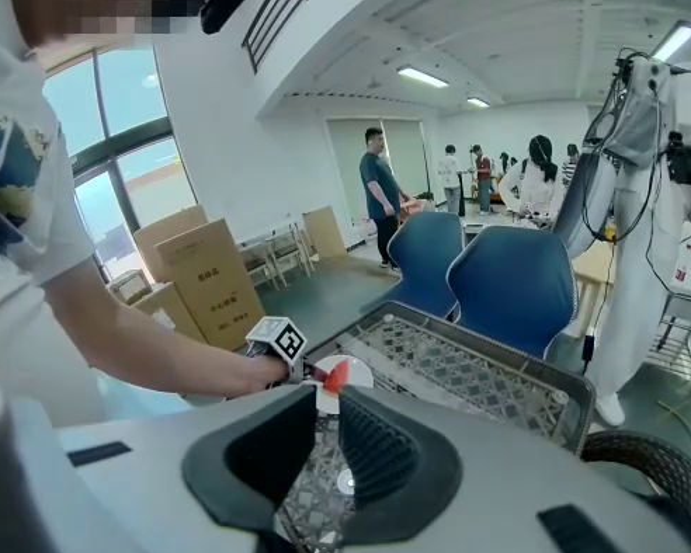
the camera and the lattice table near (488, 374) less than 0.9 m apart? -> yes
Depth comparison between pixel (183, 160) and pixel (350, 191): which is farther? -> pixel (350, 191)
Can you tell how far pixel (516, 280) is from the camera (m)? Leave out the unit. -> 0.61
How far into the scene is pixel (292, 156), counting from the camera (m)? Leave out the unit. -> 3.41
